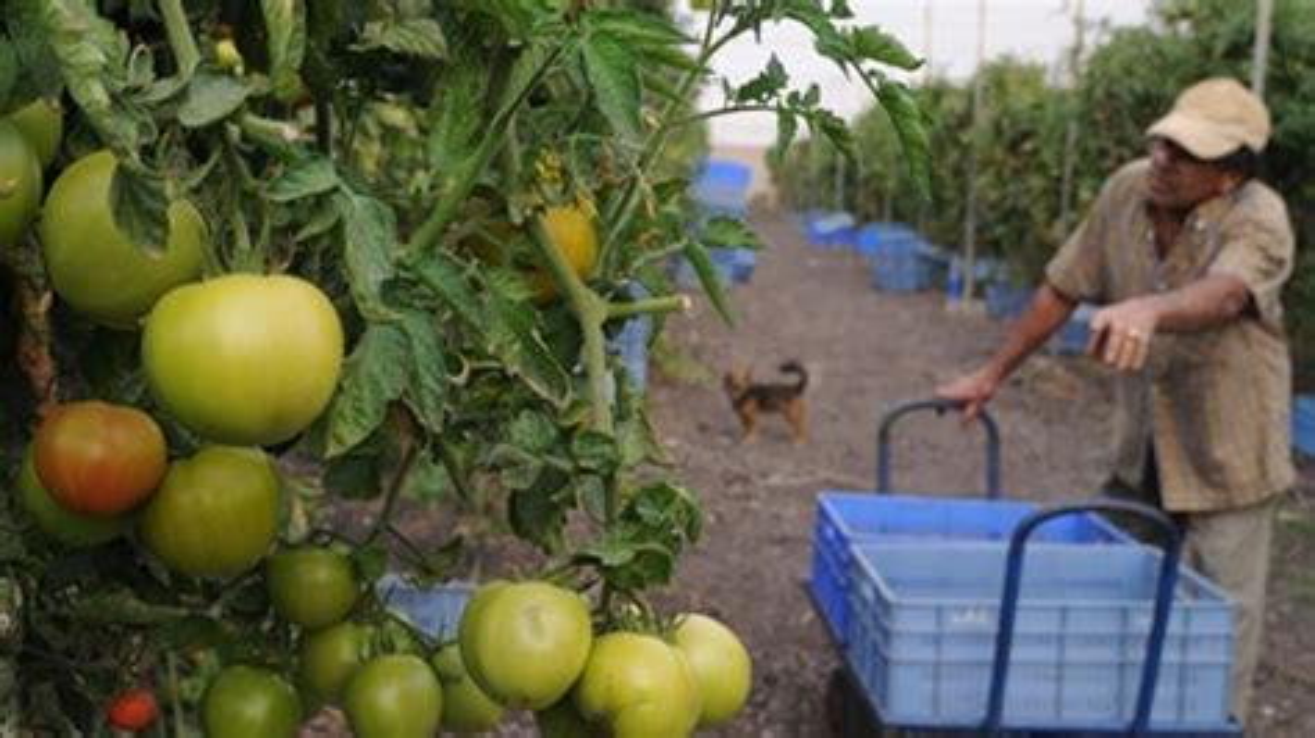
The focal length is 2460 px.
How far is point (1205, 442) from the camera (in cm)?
444.0
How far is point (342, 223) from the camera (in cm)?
217.0
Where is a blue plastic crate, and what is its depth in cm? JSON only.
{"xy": [919, 525], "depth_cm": 487.2}
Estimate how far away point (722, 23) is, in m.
2.336
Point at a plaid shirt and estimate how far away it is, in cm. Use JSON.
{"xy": [1194, 367], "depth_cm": 444.3}
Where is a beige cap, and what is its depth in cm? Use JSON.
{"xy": [1216, 120], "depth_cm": 434.5}
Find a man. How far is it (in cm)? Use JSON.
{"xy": [1188, 339], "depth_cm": 444.0}
